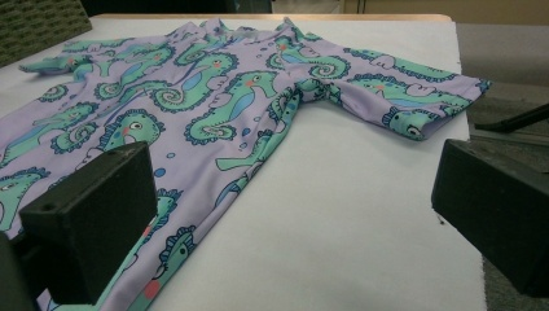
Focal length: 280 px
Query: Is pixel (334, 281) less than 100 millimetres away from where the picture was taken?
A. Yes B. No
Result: B.
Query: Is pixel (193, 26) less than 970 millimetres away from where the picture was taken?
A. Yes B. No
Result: A.
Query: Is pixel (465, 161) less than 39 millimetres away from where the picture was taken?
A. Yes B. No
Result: B.
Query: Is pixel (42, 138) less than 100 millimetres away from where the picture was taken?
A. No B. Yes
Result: A.
